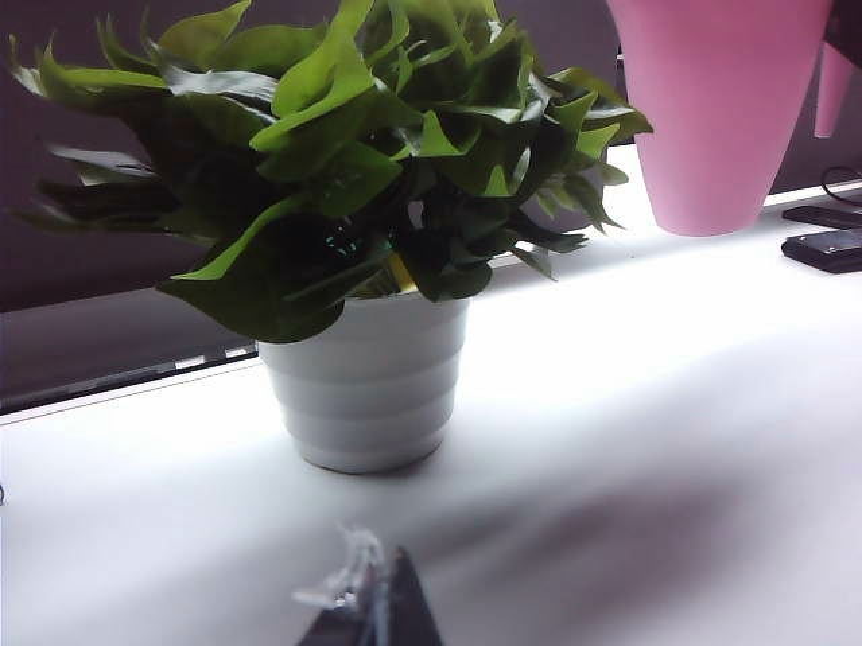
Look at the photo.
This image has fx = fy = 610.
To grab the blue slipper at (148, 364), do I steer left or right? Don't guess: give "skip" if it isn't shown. skip
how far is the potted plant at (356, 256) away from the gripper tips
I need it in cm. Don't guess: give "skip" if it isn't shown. 20.3 cm
